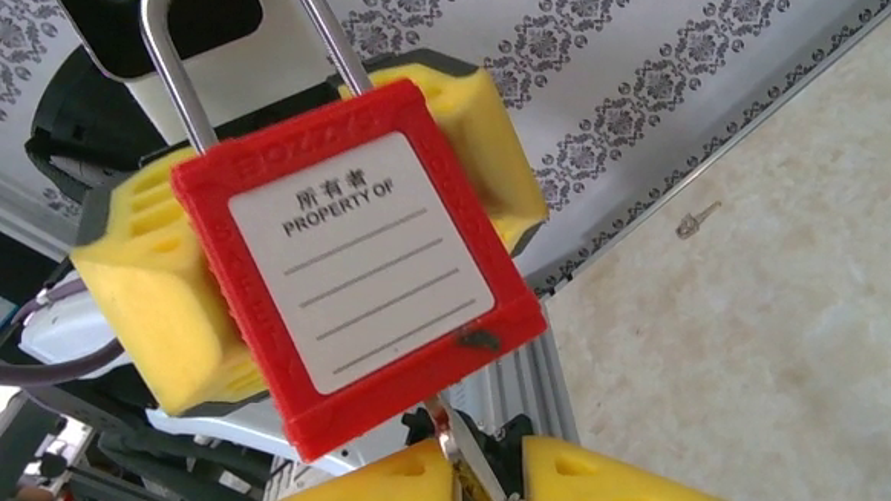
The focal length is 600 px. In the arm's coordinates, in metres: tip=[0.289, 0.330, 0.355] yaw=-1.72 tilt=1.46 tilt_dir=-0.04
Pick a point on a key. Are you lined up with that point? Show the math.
Key: at (455, 464)
Spot straight below the gripper: (494, 465)
Offset right in the image ~ 0.004 m
Offset up in the image ~ -0.007 m
Image right, in the arm's axes = (cos(yaw), sin(yaw)) = (cos(-1.72), sin(-1.72)) = (-0.149, -0.989)
Image up, in the arm's axes = (-sin(yaw), cos(yaw)) = (0.989, -0.149)
Move = offset right * image right + offset up * image up = 0.004 * (-0.149, -0.989) + (-0.007) * (0.989, -0.149) = (-0.008, -0.003) m
Goal = tip + move = (0.289, 0.330) + (-0.008, -0.003) = (0.281, 0.327) m
Distance to move = sqrt((-0.008)**2 + (-0.003)**2) = 0.009 m
Lined up (within 0.02 m)? 0.009 < 0.02, so yes
